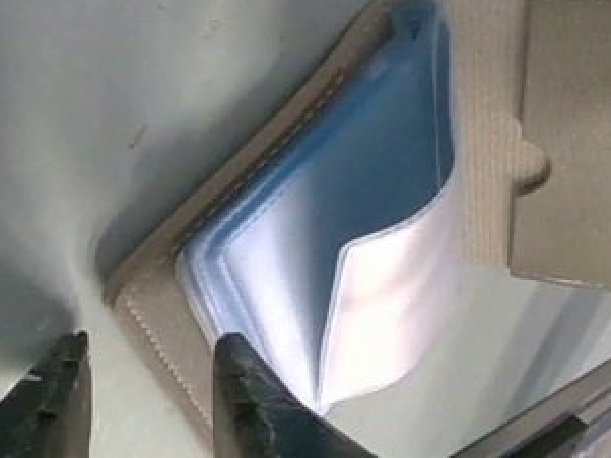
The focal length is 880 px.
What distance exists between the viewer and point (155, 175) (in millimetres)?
141

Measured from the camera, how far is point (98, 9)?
115mm

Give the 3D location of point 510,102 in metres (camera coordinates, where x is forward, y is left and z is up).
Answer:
(0.190, -0.041, 0.026)

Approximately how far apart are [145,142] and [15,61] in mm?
31

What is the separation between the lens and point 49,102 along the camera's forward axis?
0.381 ft

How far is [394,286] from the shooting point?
0.191 meters

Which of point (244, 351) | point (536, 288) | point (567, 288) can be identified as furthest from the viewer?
point (567, 288)

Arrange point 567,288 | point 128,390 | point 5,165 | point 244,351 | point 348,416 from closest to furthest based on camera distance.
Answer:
point 5,165 < point 244,351 < point 128,390 < point 348,416 < point 567,288

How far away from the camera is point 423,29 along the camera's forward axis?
16.6 centimetres

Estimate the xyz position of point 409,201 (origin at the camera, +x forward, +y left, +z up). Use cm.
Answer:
(17.9, -1.9, 0.5)

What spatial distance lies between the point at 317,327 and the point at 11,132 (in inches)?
3.28

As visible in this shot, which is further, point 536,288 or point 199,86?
point 536,288

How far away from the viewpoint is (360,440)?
28.5 cm

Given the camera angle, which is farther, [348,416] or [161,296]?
[348,416]

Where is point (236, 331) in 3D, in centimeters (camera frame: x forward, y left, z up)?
(16.0, 1.3, -1.9)

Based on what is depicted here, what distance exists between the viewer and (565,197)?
0.689 feet

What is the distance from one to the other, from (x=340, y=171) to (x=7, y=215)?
0.064 m

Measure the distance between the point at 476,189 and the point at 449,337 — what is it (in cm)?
9.1

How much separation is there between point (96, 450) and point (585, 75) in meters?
0.120

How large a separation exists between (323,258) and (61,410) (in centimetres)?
7.2

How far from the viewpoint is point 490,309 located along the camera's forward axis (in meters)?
0.316

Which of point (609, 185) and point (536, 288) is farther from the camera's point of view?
point (536, 288)

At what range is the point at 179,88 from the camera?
135mm
